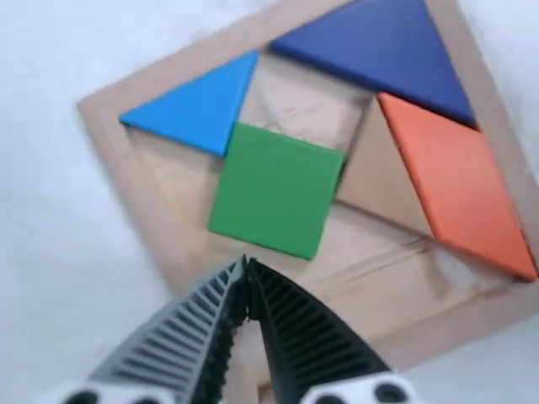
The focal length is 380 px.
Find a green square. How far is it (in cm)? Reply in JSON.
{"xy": [278, 184], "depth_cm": 11.7}
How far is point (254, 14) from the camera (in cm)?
11.6
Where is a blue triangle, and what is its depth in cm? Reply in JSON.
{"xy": [195, 114], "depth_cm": 11.5}
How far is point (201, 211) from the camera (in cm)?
12.6
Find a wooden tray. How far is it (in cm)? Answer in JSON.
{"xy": [375, 271], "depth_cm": 12.6}
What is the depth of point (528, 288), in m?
0.121
